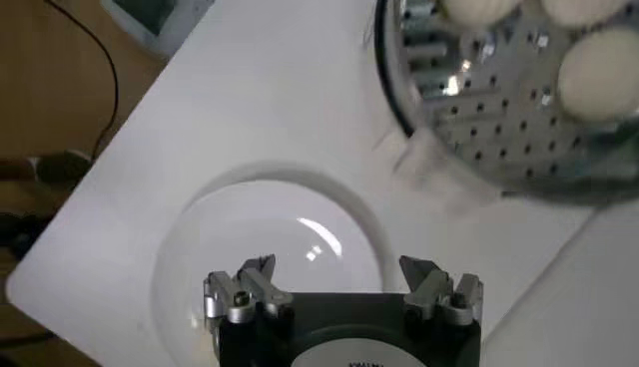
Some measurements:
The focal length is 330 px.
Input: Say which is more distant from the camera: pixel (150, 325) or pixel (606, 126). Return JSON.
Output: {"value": "pixel (150, 325)"}
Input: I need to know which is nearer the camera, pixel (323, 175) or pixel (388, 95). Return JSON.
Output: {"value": "pixel (388, 95)"}
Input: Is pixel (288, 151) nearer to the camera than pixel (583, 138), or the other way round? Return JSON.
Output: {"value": "pixel (583, 138)"}
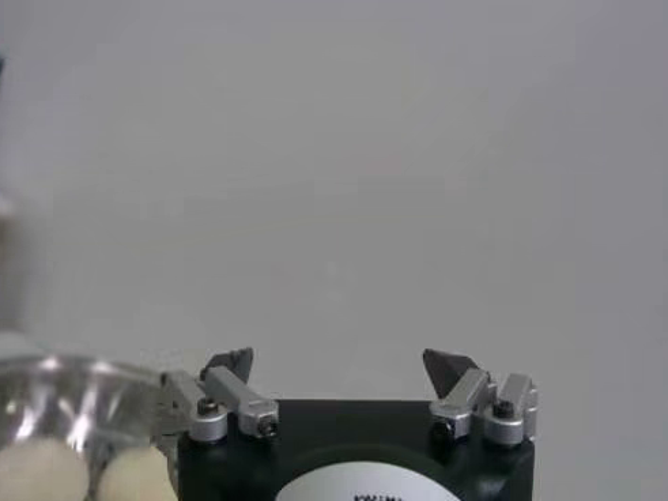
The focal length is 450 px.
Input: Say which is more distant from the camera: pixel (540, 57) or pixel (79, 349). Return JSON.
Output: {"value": "pixel (79, 349)"}
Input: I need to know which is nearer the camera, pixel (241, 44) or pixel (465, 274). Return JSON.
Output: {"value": "pixel (465, 274)"}
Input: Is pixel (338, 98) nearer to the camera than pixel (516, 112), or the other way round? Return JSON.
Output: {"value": "pixel (516, 112)"}
